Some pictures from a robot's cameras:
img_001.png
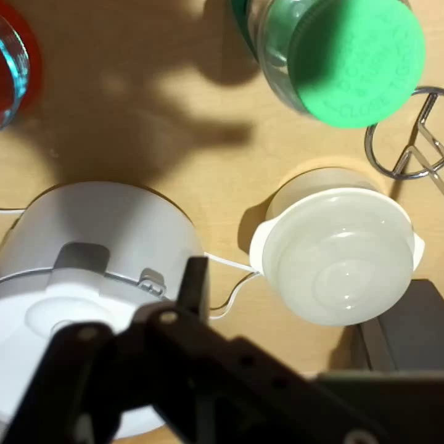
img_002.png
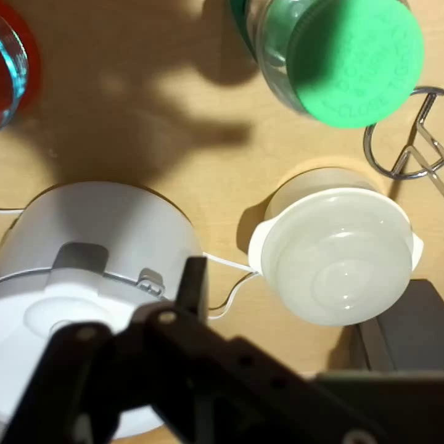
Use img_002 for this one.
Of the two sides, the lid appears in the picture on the right.
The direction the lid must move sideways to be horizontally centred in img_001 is left.
